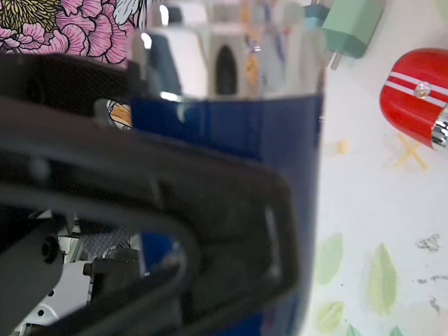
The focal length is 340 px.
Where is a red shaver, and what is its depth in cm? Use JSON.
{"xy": [445, 88], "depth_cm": 20.1}
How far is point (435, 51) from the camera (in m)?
0.22
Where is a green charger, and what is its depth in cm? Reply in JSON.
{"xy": [355, 11], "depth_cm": 29.2}
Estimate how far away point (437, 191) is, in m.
0.22
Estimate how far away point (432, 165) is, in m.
0.23
